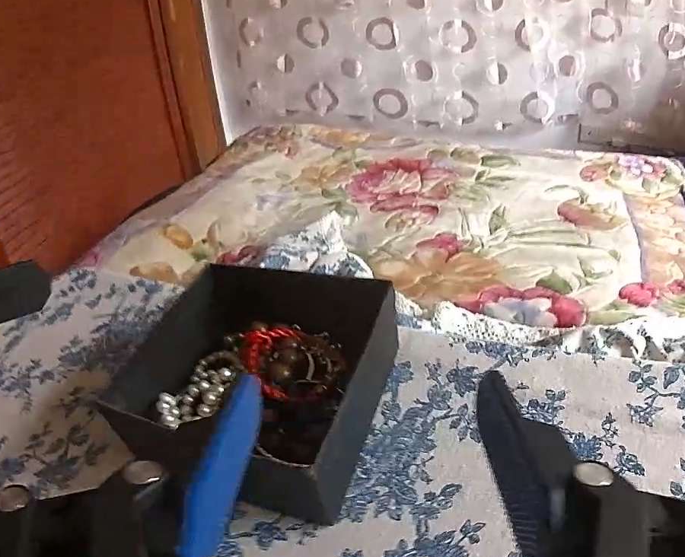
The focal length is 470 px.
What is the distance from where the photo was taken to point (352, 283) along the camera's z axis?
0.269 meters

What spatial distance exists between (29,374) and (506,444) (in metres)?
0.372

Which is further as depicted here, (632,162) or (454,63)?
(454,63)

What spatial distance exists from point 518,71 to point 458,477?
1.909m

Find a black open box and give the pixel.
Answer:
(371, 338)

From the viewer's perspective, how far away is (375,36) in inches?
72.46

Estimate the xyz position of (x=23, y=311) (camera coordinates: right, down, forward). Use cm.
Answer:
(-11.2, 1.2, 13.7)

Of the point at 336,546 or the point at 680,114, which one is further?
the point at 680,114

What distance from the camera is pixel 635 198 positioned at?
37.69 inches

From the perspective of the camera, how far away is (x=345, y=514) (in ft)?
0.686

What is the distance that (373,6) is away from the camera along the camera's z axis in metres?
1.758

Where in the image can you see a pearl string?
(199, 396)

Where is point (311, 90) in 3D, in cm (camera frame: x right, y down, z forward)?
(-15.2, -88.5, 208.7)

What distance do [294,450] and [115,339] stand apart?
196mm

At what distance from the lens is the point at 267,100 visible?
219.1cm

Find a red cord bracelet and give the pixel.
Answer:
(268,342)

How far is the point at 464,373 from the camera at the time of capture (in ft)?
0.889

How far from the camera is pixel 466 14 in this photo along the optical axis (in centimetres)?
165.4

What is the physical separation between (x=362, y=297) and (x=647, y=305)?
630mm

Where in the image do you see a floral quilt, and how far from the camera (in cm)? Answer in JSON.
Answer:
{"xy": [485, 217], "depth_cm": 97.1}

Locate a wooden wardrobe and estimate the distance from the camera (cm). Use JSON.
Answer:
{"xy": [28, 19], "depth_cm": 74.0}

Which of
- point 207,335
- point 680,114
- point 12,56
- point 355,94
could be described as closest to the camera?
point 207,335
